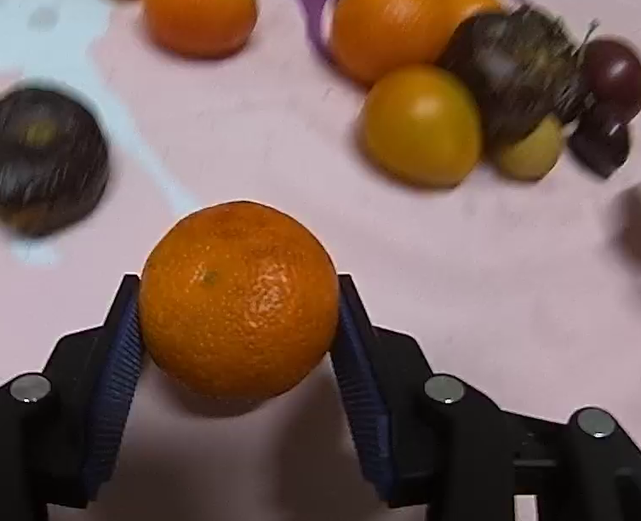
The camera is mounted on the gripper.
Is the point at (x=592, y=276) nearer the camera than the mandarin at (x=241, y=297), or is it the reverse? The mandarin at (x=241, y=297)
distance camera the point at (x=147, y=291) 105 mm
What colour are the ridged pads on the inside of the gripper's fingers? Dark blue
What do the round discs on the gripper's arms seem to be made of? Metal
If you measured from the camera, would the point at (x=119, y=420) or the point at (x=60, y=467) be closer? The point at (x=60, y=467)
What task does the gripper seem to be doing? Grasping a piece of fruit
